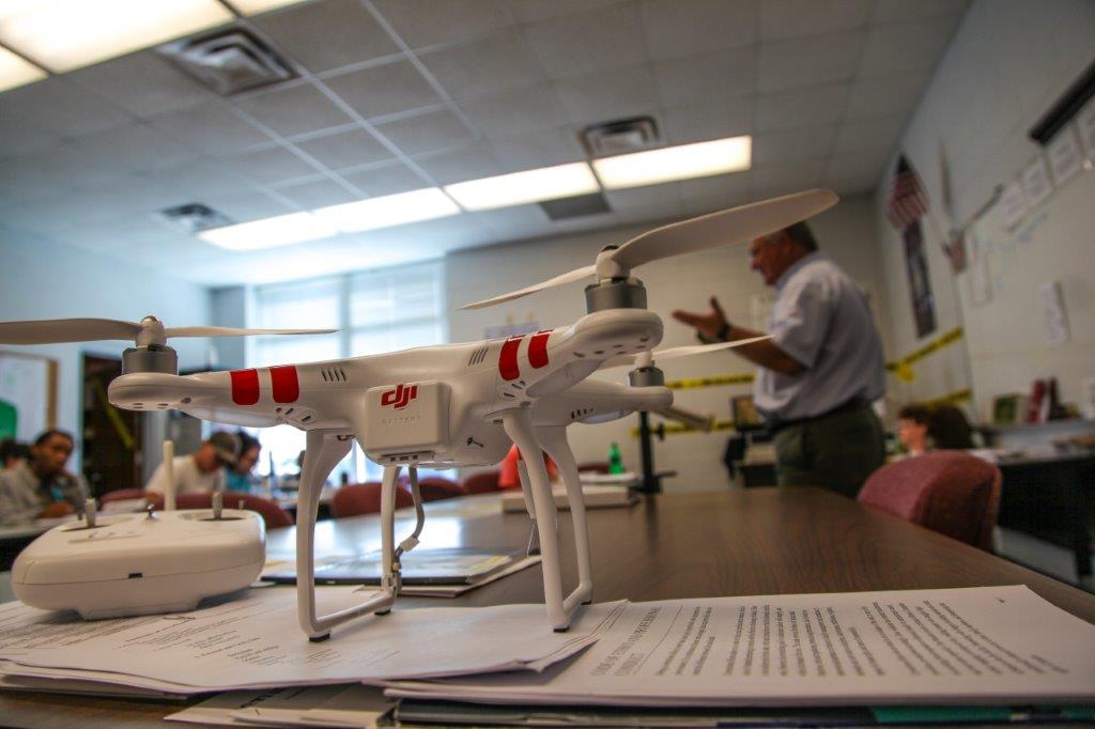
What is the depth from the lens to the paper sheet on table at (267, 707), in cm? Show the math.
Edge pixels: (173, 713), (391, 713)
True span across the view ≈ 11.7 cm
Span in the image = 391 - 173 = 218 px
Focal length ≈ 680 px
Depth = focal length * true span / span in the image = 680 * 11.7 / 218 = 36.5 cm
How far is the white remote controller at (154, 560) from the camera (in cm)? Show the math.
Edge pixels: (11, 578), (266, 549)
True span across the view ≈ 23.8 cm
Span in the image = sqrt((266 - 11)^2 + (578 - 549)^2) = 257 px
Depth = focal length * true span / span in the image = 680 * 23.8 / 257 = 63.0 cm
